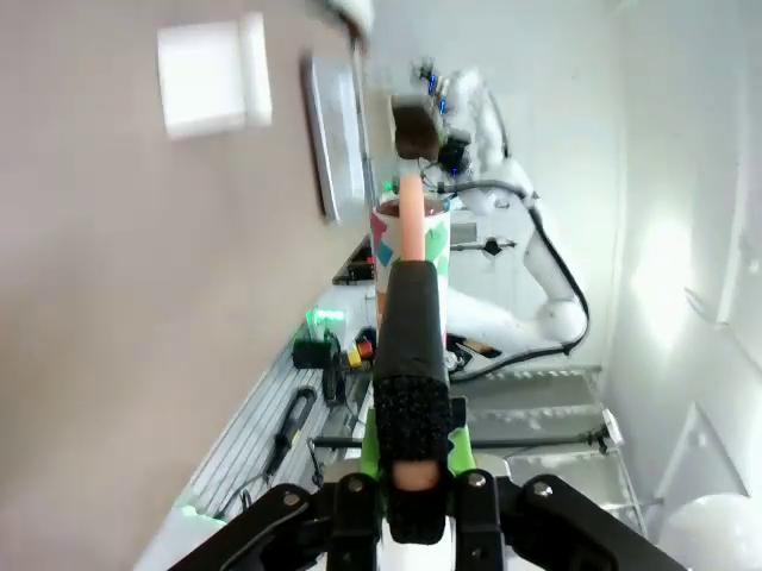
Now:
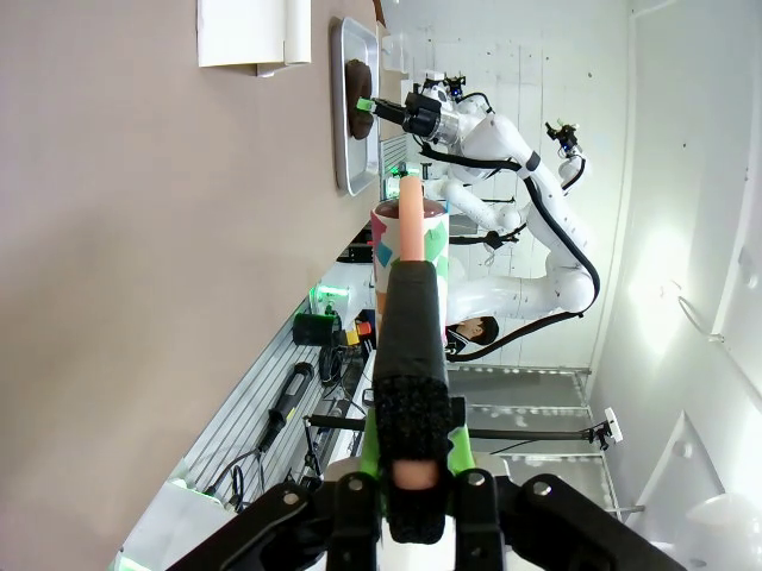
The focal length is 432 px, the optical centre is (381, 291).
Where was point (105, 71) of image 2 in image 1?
[79, 153]
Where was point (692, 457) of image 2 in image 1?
[706, 446]
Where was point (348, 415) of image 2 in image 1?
[354, 434]
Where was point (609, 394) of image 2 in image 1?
[621, 389]
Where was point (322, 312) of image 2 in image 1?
[321, 335]
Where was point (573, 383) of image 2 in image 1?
[584, 381]
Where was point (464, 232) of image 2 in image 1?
[463, 241]
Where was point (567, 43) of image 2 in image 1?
[551, 43]
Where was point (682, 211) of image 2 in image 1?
[679, 201]
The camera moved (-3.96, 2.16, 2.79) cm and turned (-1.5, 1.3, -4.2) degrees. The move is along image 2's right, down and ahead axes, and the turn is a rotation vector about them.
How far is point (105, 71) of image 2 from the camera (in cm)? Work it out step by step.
In image 1: (79, 153)
Lens distortion: too large to triangulate
Estimated depth ≈ 22.6 cm
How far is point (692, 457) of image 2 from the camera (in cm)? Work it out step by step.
In image 1: (706, 446)
Lens distortion: too large to triangulate
Estimated depth ≈ 201.9 cm
